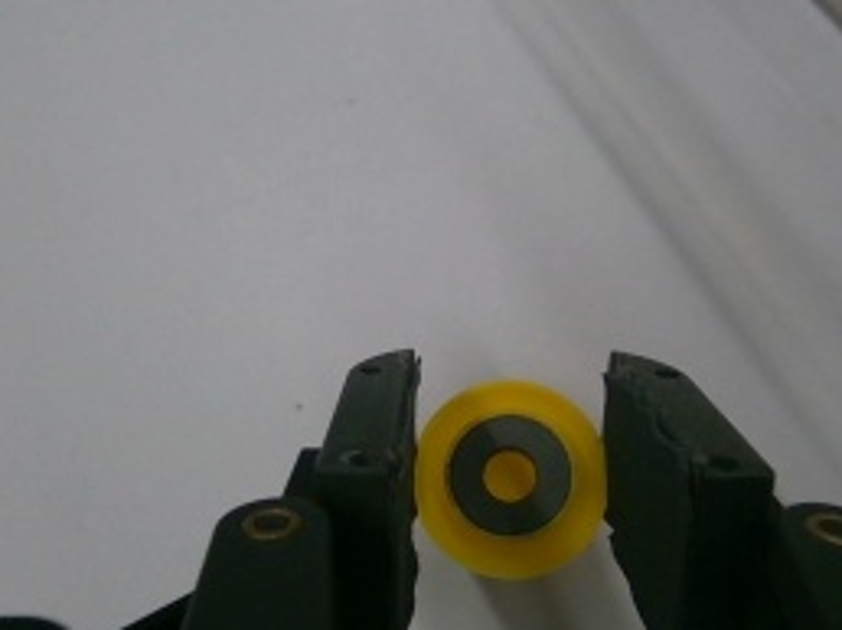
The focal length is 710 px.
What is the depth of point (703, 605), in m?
0.071
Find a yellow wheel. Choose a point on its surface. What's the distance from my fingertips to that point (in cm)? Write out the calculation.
Where the fingertips would meet: at (495, 396), depth: about 11.2 cm
Yellow wheel: at (507, 474), depth: about 8.9 cm
Forward = object depth - fingertip depth = 8.9 - 11.2 = -2.3 cm
Right of the fingertips: about 0.0 cm
Down from the fingertips: about 0.9 cm
Distance = sqrt(forward^2 + right^2 + down^2) = sqrt((-2.3)^2 + 0.0^2 + 0.9^2) = 2.5 cm
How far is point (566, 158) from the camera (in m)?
0.152
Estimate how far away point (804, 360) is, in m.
0.131
